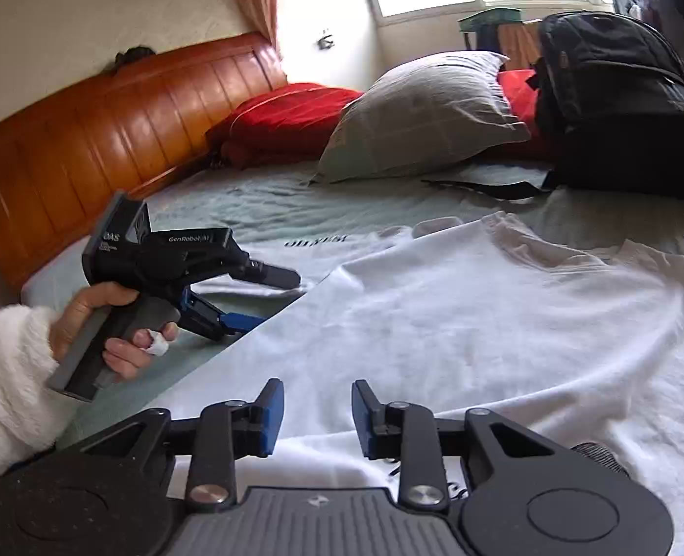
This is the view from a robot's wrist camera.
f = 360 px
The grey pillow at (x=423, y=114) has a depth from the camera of 622 mm.
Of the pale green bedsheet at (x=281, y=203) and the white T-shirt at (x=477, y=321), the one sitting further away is the pale green bedsheet.
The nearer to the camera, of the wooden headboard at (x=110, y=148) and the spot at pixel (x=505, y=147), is the spot at pixel (x=505, y=147).
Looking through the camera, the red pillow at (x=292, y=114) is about 1023 mm away.
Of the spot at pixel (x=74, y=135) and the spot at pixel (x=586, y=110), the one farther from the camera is the spot at pixel (x=74, y=135).
